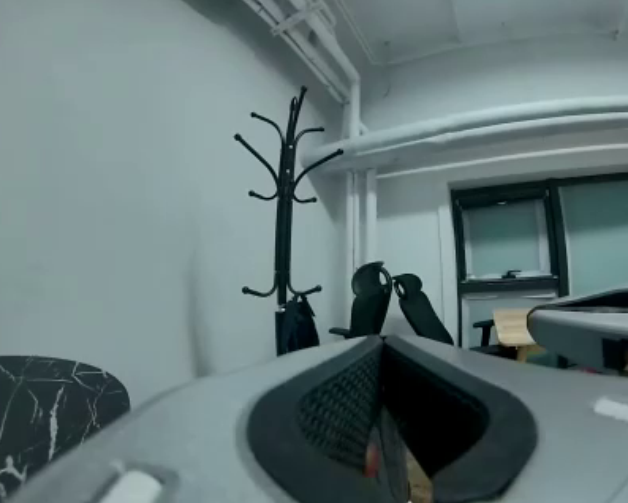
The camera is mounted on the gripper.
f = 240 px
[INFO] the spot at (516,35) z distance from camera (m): 1.198
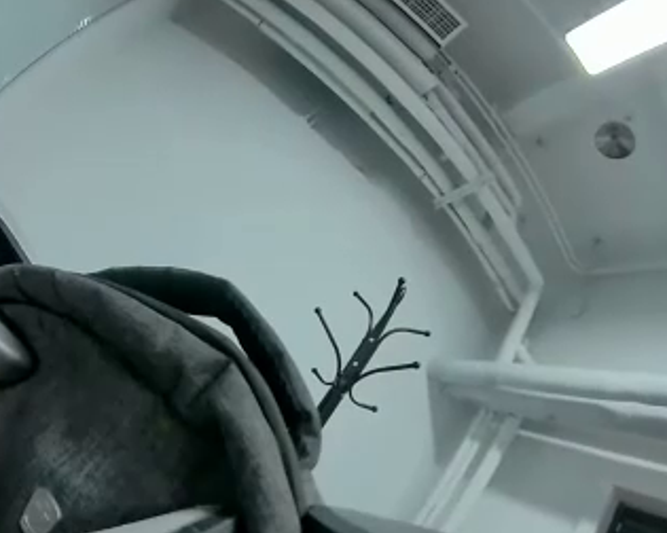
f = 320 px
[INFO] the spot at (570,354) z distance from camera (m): 1.788
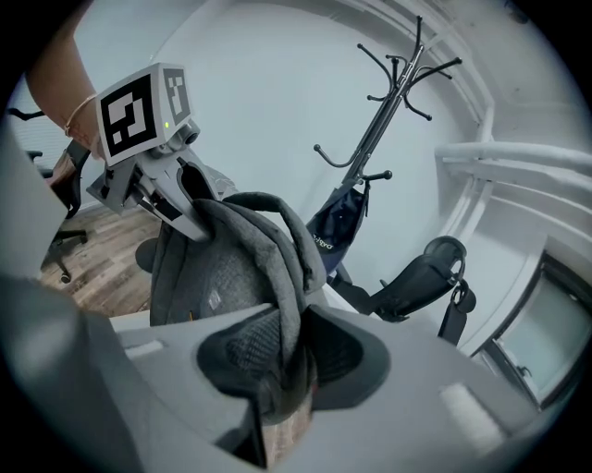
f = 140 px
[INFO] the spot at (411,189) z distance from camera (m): 1.119
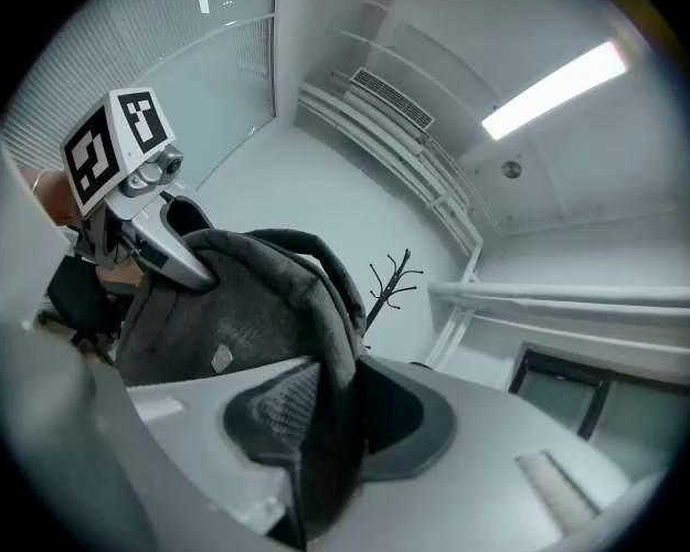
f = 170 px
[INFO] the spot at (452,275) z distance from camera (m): 2.341
